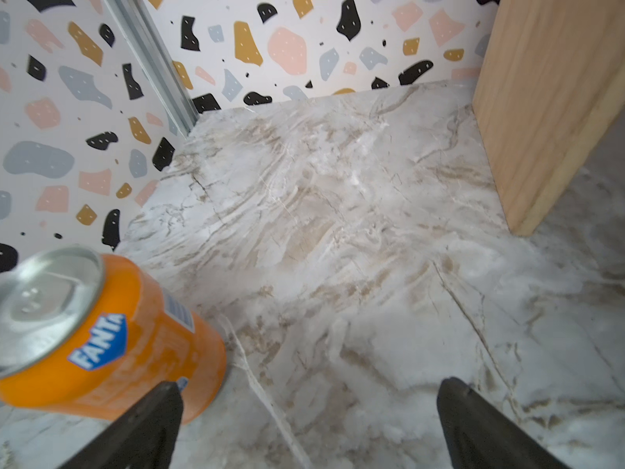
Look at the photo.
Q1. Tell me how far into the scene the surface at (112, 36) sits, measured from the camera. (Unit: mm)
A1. Around 360 millimetres

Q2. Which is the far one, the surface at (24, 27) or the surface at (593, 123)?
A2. The surface at (24, 27)

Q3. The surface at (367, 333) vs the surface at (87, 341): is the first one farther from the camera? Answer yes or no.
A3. Yes

